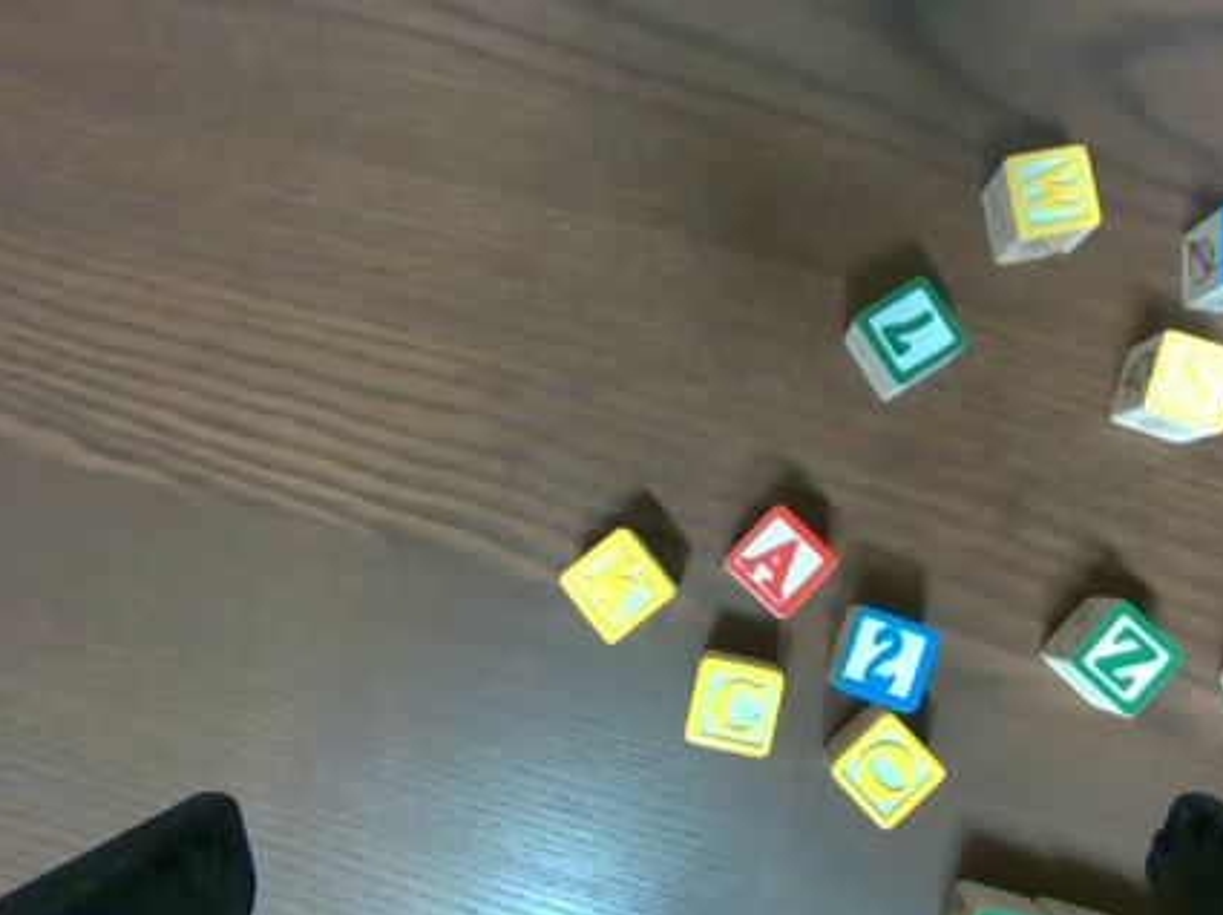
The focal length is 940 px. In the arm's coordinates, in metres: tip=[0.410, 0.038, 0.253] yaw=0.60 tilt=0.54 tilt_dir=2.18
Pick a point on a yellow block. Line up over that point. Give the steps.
Yellow block: pixel (738, 686)
Where the gripper would land: (691, 667)
Offset right in the image ≈ 0.017 m
Offset up in the image ≈ -0.004 m
Image right, in the arm's axes = (cos(yaw), sin(yaw)) = (cos(0.60), sin(0.60)) = (0.825, 0.565)
Image up, in the arm's axes = (-sin(yaw), cos(yaw)) = (-0.565, 0.825)
Move = offset right · image right + offset up · image up = 0.017 · (0.825, 0.565) + (-0.004) · (-0.565, 0.825) = (0.016, 0.006) m
New position = tip + move = (0.410, 0.038) + (0.016, 0.006) = (0.426, 0.044) m
Distance to move = √(0.016² + 0.006²) = 0.017 m
Lined up before moving (within 0.02 m)? 0.017 < 0.02, so yes
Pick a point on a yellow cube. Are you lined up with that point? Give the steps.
Yellow cube: pixel (617, 585)
Where the gripper would land: (691, 667)
Offset right in the image ≈ -0.027 m
Offset up in the image ≈ 0.030 m
Image right, in the arm's axes = (cos(yaw), sin(yaw)) = (cos(0.60), sin(0.60)) = (0.825, 0.565)
Image up, in the arm's axes = (-sin(yaw), cos(yaw)) = (-0.565, 0.825)
Move = offset right · image right + offset up · image up = -0.027 · (0.825, 0.565) + 0.030 · (-0.565, 0.825) = (-0.039, 0.009) m
New position = tip + move = (0.410, 0.038) + (-0.039, 0.009) = (0.371, 0.047) m
Distance to move = √((-0.039)² + 0.009²) = 0.040 m
Lined up (within 0.02 m)? 0.040 ≥ 0.02, so no
